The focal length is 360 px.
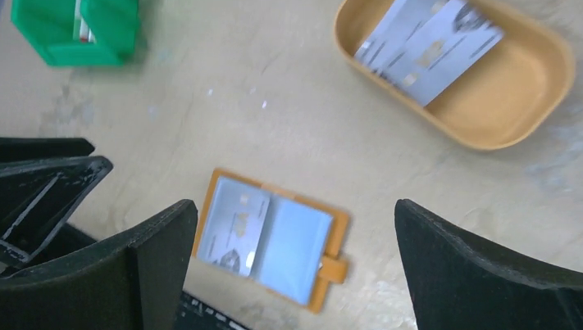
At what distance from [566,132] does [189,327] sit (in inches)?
16.39

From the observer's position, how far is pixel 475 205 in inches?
12.11

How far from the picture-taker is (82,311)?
72 millimetres

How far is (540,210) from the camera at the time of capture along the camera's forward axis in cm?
29.0

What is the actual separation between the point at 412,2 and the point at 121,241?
0.310 metres

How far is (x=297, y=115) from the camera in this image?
0.372 metres

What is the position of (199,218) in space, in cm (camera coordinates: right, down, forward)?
(-10.3, 6.0, 40.2)

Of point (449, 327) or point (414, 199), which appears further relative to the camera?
point (414, 199)

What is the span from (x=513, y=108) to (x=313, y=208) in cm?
19.7

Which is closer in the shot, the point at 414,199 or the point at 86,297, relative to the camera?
the point at 86,297

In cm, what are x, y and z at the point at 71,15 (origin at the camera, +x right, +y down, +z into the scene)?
(-29.1, -19.9, 47.6)

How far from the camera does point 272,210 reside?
1.198 feet

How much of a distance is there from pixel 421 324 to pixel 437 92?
229 mm

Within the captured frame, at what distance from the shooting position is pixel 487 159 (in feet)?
1.004

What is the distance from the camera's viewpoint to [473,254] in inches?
3.42

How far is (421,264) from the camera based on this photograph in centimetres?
11.7

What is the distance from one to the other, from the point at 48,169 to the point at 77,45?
254 mm

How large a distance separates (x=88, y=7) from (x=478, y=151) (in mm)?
416

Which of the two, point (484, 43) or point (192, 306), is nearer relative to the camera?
point (484, 43)

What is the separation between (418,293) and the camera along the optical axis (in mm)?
119

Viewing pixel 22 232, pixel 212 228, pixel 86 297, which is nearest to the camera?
pixel 86 297

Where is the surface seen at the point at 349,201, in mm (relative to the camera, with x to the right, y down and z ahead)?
(57, 35, 347)

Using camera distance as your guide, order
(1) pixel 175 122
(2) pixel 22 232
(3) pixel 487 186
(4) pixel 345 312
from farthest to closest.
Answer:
(1) pixel 175 122 > (4) pixel 345 312 > (3) pixel 487 186 > (2) pixel 22 232
